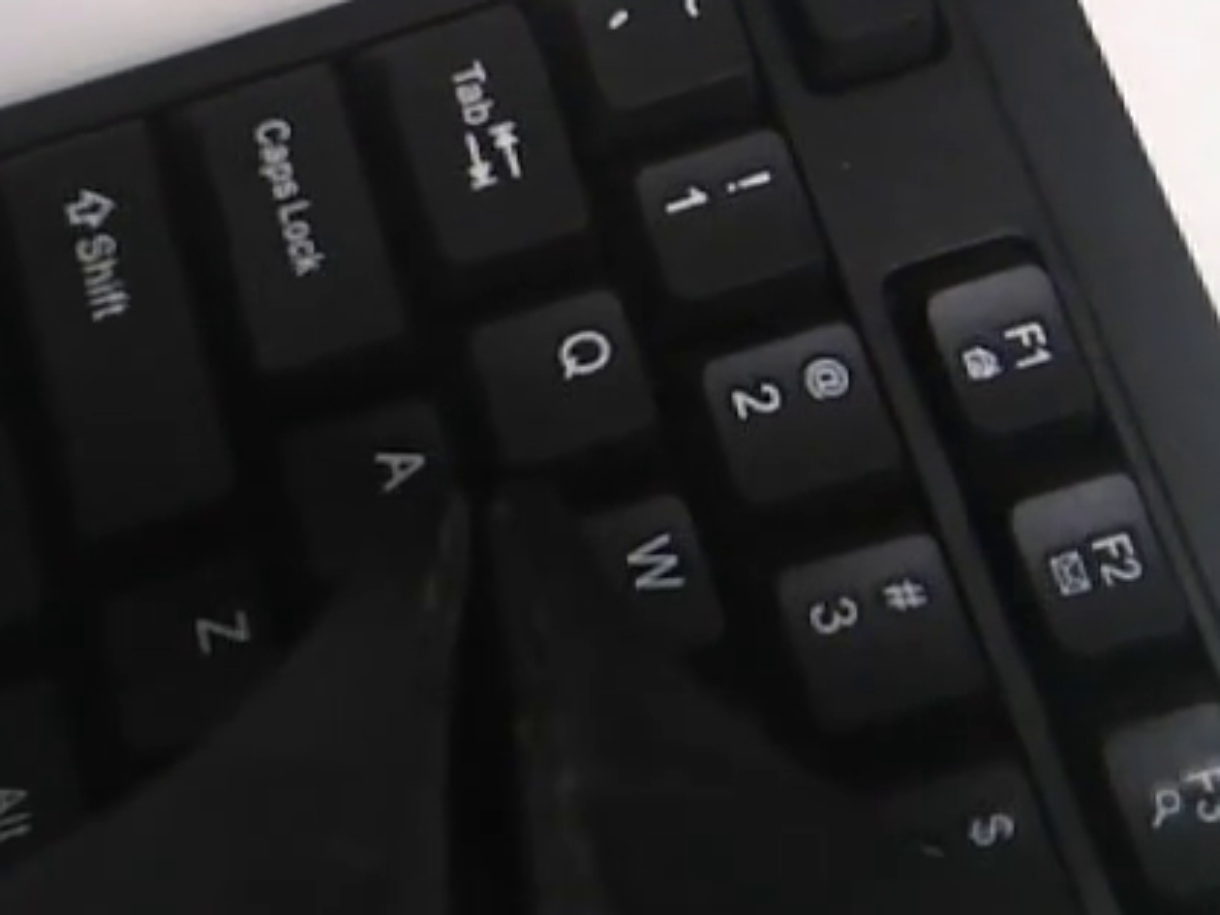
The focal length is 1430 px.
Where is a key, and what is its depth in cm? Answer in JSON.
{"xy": [143, 451], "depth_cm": 13.0}
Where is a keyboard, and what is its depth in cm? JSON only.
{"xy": [724, 213], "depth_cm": 13.1}
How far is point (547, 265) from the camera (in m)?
0.131
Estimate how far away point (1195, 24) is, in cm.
15.4
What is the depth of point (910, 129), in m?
0.133
